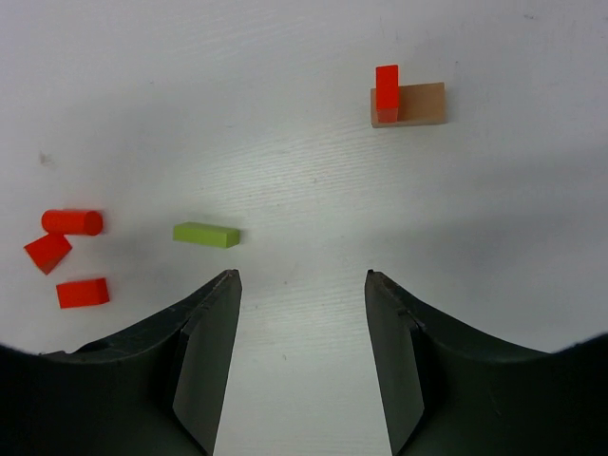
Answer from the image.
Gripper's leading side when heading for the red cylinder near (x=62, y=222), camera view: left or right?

left

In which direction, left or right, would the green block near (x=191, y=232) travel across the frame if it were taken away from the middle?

left

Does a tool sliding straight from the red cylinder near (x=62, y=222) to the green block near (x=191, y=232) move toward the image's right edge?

yes

